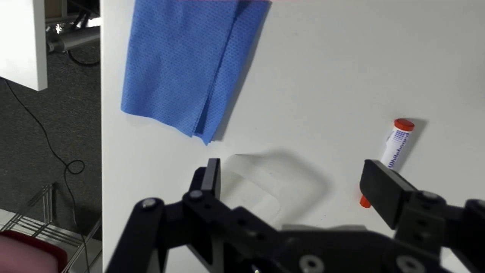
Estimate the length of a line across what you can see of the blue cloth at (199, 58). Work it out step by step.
Actual size: about 13.1 cm
Opposite edges: (131, 31), (239, 74)
Apparent size = sqrt((239 - 131)^2 + (74 - 31)^2) = 116 px
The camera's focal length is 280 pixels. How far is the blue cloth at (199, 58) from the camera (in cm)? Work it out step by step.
Depth = focal length * actual size / apparent size = 280 * 13.1 / 116 = 31.6 cm
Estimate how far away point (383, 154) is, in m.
0.350
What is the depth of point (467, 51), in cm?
28.8
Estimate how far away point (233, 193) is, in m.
0.433
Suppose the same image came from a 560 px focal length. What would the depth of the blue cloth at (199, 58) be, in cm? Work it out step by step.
Depth = focal length * actual size / apparent size = 560 * 13.1 / 116 = 63.2 cm
